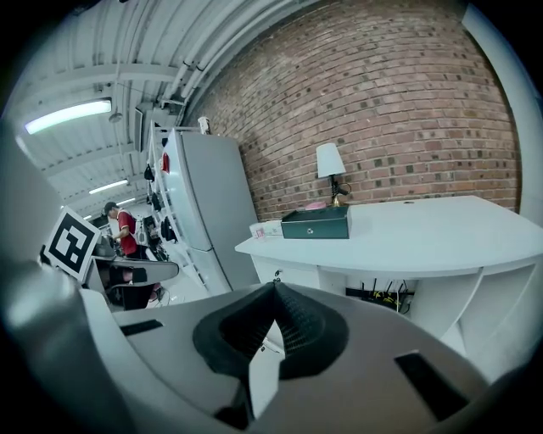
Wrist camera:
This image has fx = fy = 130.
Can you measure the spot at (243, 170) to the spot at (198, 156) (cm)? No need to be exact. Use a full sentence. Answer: From the spot at (243, 170) to the spot at (198, 156) it is 44 cm.
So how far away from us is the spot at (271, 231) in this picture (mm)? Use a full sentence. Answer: The camera sees the spot at (271, 231) at a depth of 596 mm.
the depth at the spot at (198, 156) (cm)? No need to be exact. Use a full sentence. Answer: The distance between the lens and the spot at (198, 156) is 80 cm.
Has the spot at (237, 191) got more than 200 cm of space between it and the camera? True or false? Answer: false
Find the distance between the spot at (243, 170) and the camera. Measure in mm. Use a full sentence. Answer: In camera coordinates, the spot at (243, 170) has a depth of 1146 mm.
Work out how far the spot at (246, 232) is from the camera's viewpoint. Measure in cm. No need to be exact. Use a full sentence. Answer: The z-distance from the camera to the spot at (246, 232) is 113 cm.
